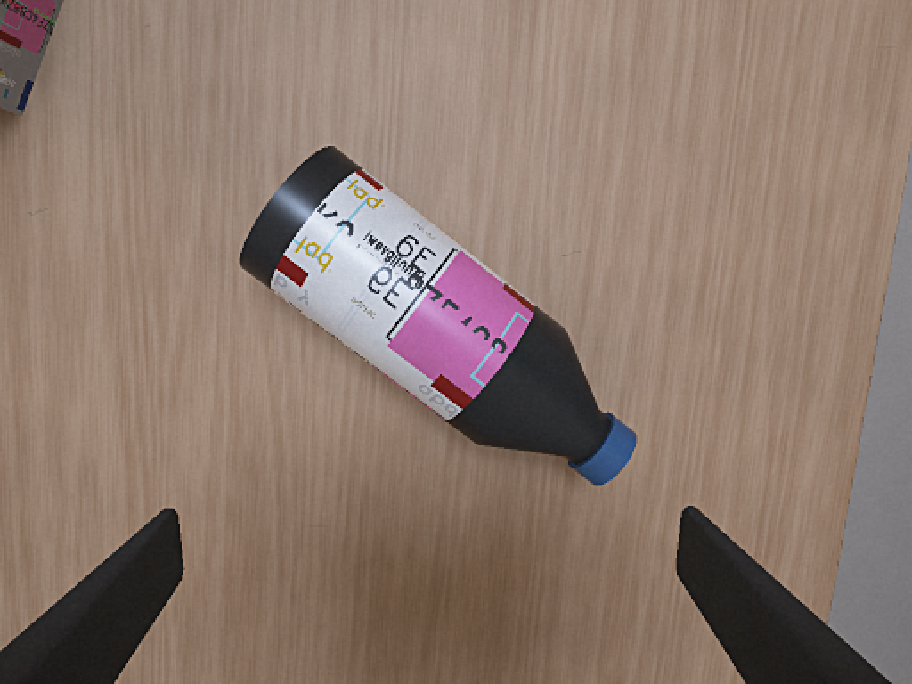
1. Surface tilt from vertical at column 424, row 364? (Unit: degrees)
65 deg
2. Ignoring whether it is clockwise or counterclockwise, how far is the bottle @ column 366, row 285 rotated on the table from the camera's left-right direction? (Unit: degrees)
38 deg
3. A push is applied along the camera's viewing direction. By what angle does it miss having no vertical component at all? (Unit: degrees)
82 deg
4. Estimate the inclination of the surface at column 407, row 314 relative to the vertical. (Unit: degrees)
87 deg
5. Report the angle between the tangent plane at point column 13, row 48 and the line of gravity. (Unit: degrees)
0 deg
